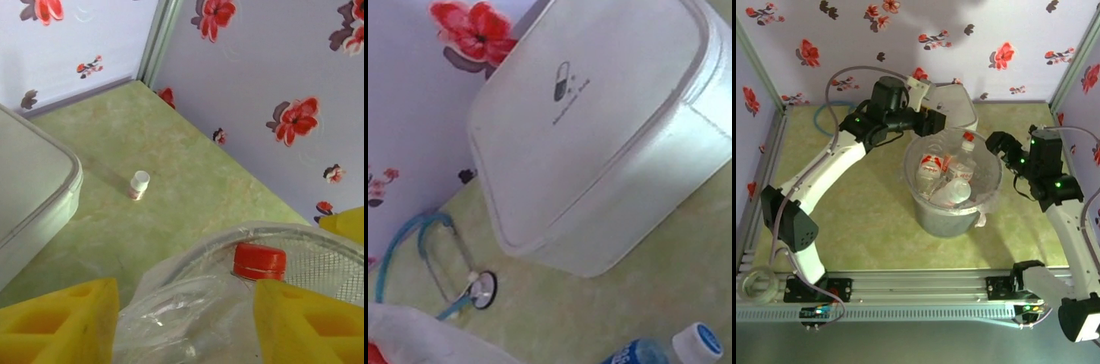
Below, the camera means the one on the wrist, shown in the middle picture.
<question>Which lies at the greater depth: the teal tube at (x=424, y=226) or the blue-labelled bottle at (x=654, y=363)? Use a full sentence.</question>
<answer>Of the teal tube at (x=424, y=226) and the blue-labelled bottle at (x=654, y=363), the one with the larger depth is the teal tube.</answer>
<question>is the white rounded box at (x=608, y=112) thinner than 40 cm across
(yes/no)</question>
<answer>yes</answer>
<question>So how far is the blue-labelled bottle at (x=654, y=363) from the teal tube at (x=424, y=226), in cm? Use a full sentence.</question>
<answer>The distance separating the blue-labelled bottle at (x=654, y=363) and the teal tube at (x=424, y=226) is roughly 49.4 cm.</answer>
